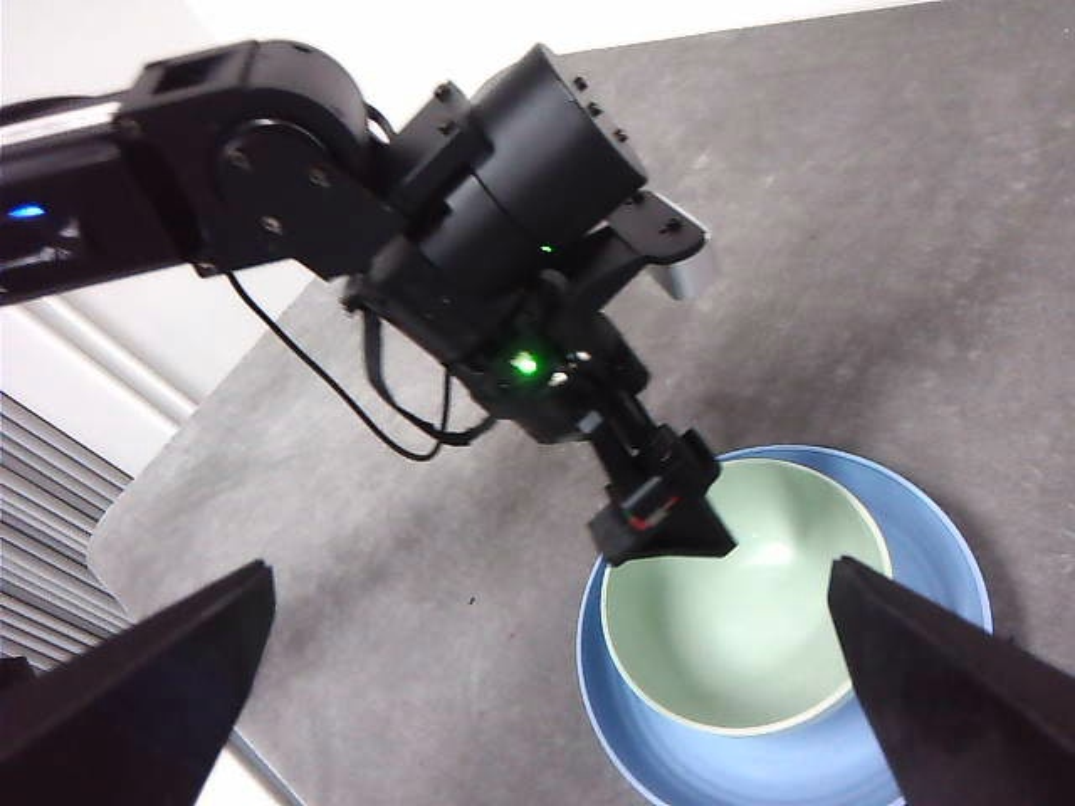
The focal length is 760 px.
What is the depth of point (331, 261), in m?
0.251
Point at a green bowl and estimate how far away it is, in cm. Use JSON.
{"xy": [726, 642], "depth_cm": 39.5}
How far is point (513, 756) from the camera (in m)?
0.416
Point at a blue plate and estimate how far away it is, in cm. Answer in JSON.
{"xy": [823, 763], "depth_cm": 34.4}
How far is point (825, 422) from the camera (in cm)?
45.2
